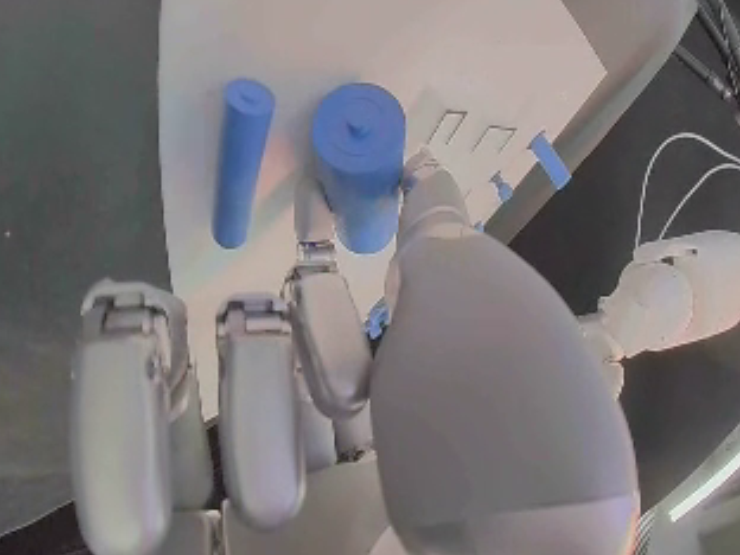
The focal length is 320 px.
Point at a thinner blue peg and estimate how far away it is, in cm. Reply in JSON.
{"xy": [243, 160], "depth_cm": 8.4}
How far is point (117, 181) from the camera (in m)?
0.078
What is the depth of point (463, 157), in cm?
17.4
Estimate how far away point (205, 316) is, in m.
0.158
